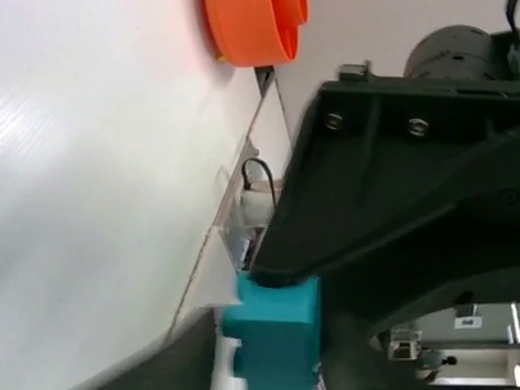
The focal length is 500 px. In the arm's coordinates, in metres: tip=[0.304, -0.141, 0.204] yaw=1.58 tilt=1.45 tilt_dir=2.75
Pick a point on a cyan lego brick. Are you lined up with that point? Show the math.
Cyan lego brick: pixel (275, 321)
Where the gripper would land if lowered vertically: (273, 320)
Offset right in the picture ~ -0.016 m
Offset up in the picture ~ -0.003 m
Picture right, in the arm's axes = (cos(yaw), sin(yaw)) = (cos(1.58), sin(1.58)) = (-0.009, 1.000)
Picture up, in the arm's axes = (-sin(yaw), cos(yaw)) = (-1.000, -0.009)
Move = offset right * picture right + offset up * picture up = -0.016 * (-0.009, 1.000) + (-0.003) * (-1.000, -0.009) = (0.003, -0.016) m
Goal = tip + move = (0.304, -0.141) + (0.003, -0.016) = (0.307, -0.157) m
Length of the move = sqrt(0.003**2 + (-0.016)**2) = 0.016 m
Lined up (within 0.02 m)? 0.016 < 0.02, so yes
